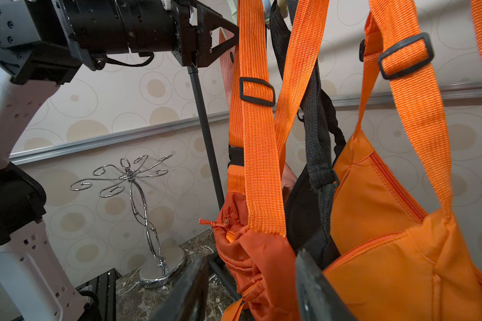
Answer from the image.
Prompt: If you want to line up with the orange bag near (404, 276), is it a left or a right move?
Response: right

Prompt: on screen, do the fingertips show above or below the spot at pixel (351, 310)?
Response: above

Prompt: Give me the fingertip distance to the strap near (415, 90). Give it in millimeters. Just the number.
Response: 160

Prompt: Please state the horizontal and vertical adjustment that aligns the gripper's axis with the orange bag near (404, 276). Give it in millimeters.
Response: 133 to the right; 75 down

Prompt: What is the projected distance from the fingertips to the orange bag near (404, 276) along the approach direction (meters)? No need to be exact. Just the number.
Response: 0.04

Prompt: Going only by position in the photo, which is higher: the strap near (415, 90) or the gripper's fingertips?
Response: the strap near (415, 90)

